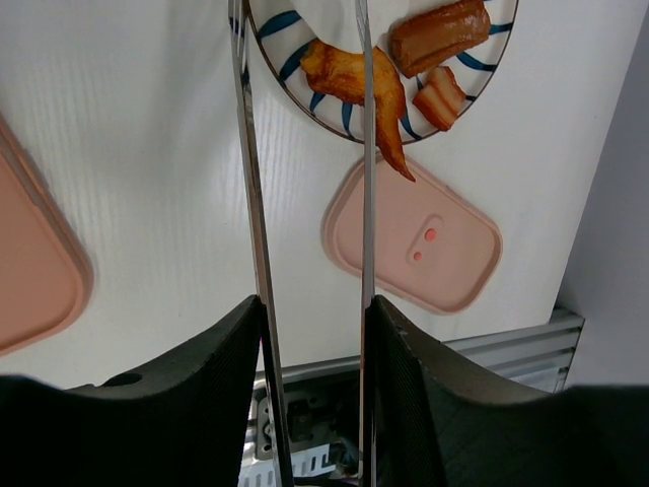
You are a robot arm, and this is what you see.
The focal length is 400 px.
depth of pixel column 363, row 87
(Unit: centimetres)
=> 25.4 centimetres
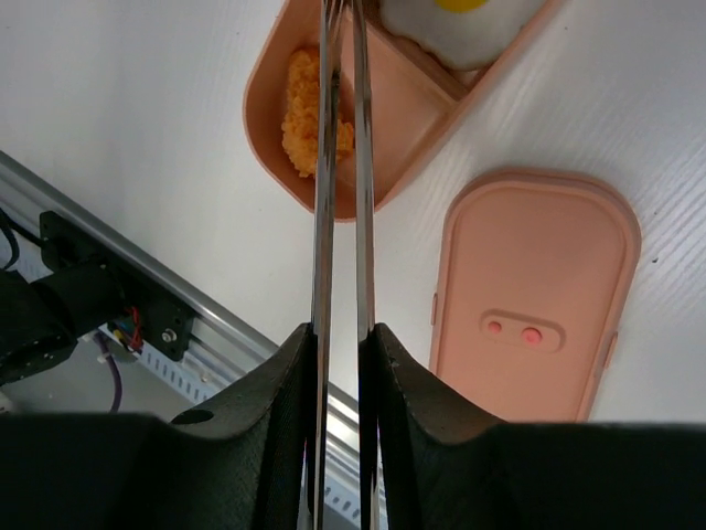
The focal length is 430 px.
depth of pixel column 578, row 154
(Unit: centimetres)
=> 21.5 centimetres
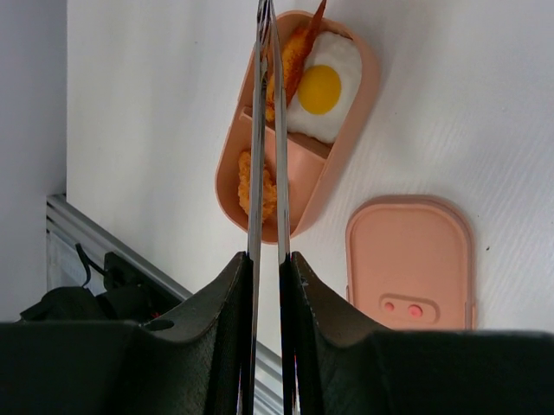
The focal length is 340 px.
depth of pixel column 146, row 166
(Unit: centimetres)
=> 45.1 centimetres
